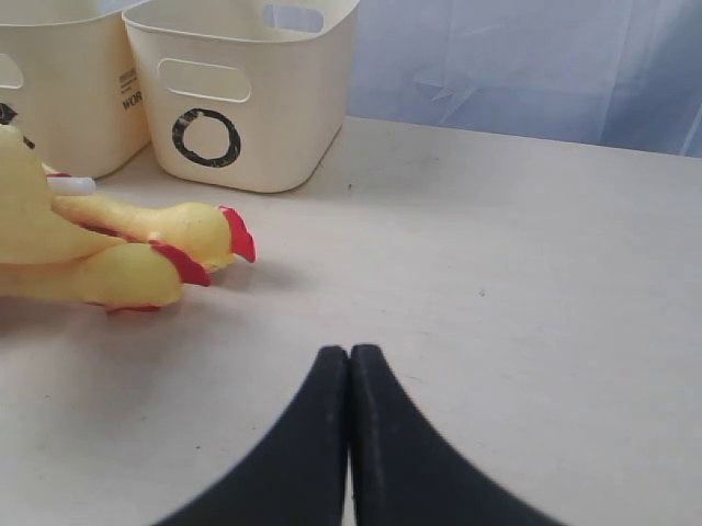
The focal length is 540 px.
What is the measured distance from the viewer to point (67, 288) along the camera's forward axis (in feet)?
1.06

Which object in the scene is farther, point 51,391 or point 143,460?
point 51,391

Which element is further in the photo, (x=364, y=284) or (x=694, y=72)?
(x=694, y=72)

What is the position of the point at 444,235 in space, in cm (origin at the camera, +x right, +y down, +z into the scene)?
(8.4, -0.4, 47.9)

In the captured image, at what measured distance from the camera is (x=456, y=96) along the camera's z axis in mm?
776

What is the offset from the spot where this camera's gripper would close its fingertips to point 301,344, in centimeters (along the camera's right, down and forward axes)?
(-3.2, 3.8, 24.1)

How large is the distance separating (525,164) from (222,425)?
17.30 inches

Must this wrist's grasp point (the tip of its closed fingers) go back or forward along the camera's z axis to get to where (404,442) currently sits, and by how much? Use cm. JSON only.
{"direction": "back", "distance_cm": 4.2}

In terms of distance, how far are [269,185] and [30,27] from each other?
21.9 centimetres

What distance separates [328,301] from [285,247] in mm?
75

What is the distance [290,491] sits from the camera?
0.216 feet

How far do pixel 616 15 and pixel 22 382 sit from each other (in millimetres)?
731

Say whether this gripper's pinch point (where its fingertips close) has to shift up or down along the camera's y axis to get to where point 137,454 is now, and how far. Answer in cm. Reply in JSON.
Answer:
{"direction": "down", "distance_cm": 8.3}

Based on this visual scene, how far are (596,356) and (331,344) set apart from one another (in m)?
0.18

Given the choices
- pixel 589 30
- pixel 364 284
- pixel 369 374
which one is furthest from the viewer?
pixel 589 30

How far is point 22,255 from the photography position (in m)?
0.29

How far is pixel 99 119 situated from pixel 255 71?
157 millimetres

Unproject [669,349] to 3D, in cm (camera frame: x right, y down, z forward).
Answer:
(22.3, 7.6, 38.1)

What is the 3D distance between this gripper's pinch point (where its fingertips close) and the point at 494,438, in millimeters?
226

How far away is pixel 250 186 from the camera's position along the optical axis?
506mm

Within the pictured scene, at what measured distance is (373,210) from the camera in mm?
504

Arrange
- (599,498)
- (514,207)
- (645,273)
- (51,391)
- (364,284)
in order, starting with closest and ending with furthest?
(599,498)
(51,391)
(364,284)
(645,273)
(514,207)

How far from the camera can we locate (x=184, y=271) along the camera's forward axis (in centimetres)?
35.5

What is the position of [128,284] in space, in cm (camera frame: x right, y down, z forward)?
(-13.2, 2.6, 32.4)

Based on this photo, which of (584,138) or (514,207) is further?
(584,138)

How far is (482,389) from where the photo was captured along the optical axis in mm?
341

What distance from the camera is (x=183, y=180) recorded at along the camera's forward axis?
1.720 ft
